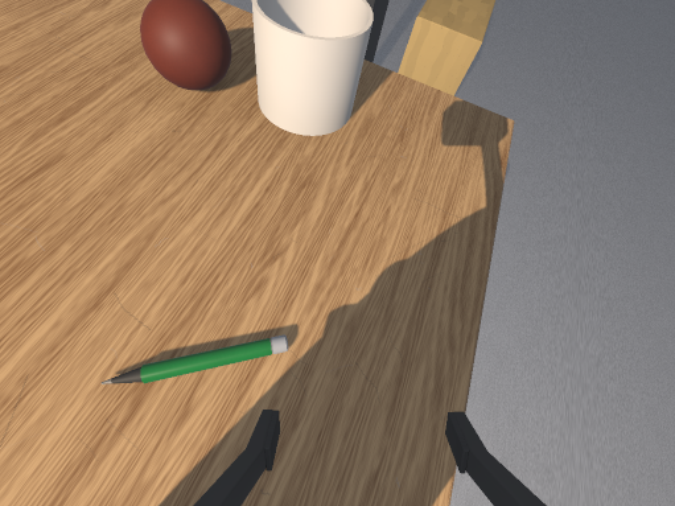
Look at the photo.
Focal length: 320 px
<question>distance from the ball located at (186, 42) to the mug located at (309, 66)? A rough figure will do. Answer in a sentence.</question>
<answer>From the ball located at (186, 42) to the mug located at (309, 66) it is 93 millimetres.</answer>
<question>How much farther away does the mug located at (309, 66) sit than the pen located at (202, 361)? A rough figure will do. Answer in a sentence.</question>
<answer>The mug located at (309, 66) is more remote from the camera than the pen located at (202, 361) by 52 millimetres.</answer>
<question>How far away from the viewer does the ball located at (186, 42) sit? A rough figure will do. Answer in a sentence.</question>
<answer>The estimated depth of the ball located at (186, 42) from the camera is 230 millimetres.</answer>
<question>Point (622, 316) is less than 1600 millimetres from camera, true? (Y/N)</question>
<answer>Y</answer>
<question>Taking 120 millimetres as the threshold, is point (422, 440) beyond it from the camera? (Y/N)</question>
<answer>Y</answer>
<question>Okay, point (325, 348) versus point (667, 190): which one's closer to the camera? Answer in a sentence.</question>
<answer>Looking at point (325, 348) and point (667, 190), the camera sits closer to point (325, 348).</answer>
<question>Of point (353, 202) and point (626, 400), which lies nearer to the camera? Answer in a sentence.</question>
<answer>The nearer to the camera, of point (353, 202) and point (626, 400), is point (353, 202).</answer>
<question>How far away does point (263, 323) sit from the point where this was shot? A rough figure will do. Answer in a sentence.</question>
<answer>Relative to the camera, point (263, 323) sits at a depth of 196 millimetres.</answer>
